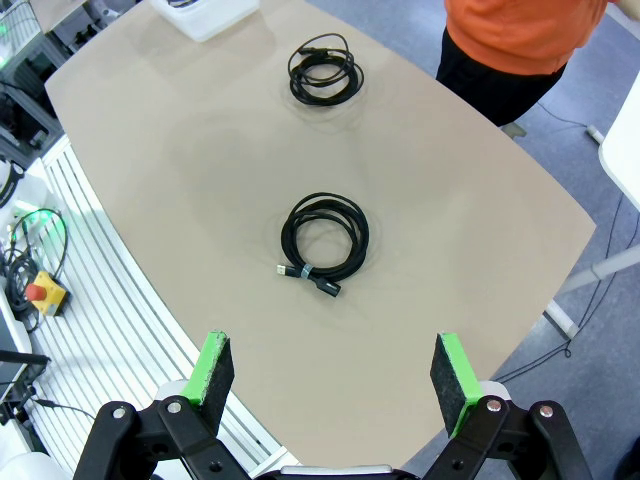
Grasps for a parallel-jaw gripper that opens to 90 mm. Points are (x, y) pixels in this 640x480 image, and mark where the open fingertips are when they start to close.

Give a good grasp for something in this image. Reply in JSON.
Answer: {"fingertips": [[340, 237], [374, 229]]}

